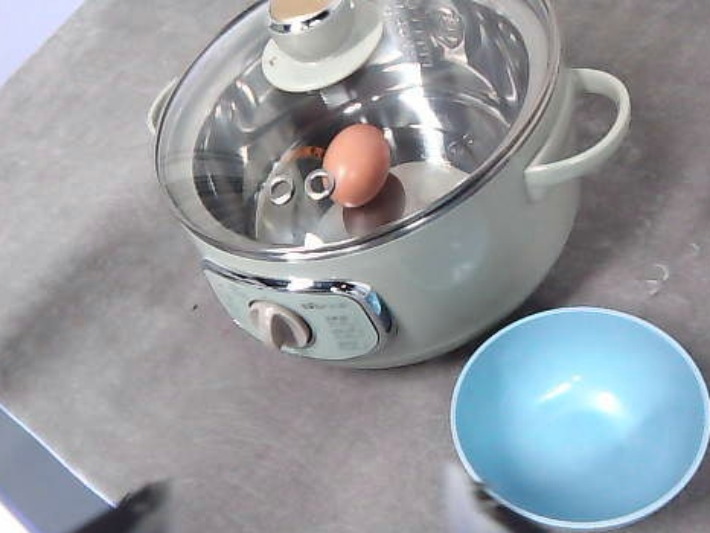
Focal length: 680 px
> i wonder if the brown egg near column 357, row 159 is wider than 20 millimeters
Yes
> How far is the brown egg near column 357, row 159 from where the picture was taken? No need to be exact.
434 millimeters
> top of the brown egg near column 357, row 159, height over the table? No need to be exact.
89 millimeters
